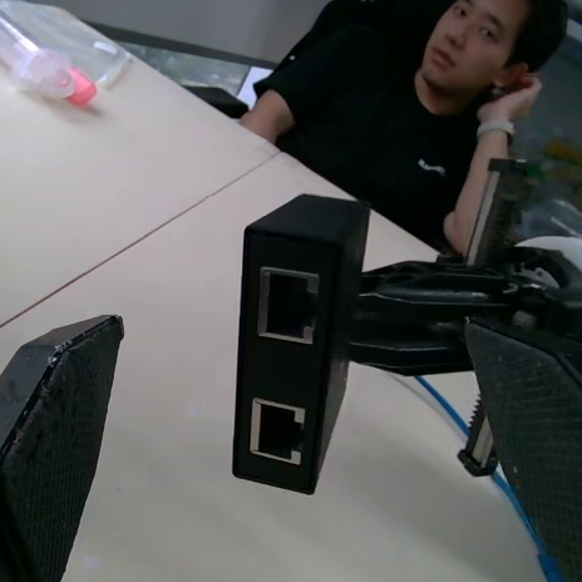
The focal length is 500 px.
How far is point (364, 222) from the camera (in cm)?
11.8
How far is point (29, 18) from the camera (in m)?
0.54
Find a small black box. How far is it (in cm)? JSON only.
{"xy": [305, 248], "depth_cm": 9.7}
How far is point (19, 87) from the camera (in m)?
0.43
